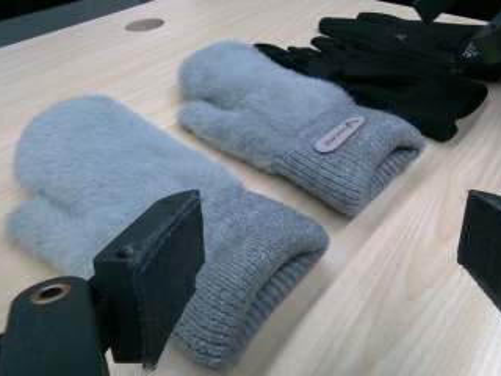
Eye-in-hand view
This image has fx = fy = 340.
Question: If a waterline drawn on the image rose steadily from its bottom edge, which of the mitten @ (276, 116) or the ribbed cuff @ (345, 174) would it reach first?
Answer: the ribbed cuff

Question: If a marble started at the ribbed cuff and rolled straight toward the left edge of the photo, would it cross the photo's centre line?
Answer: yes

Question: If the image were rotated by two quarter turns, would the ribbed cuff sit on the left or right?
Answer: left

